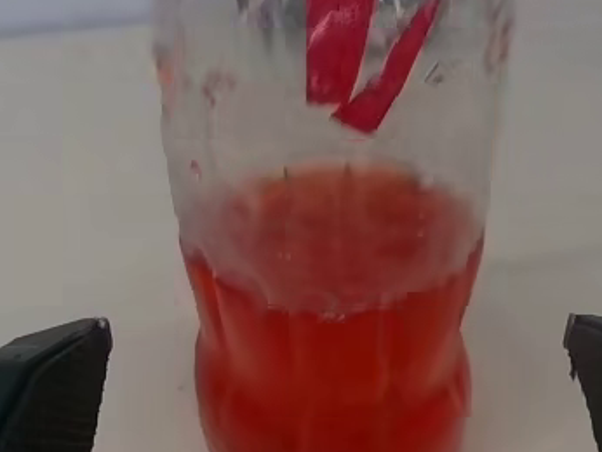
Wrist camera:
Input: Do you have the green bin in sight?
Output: No
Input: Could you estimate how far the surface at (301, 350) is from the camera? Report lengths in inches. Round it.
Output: 5 inches
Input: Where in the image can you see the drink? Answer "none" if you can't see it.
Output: (331, 350)
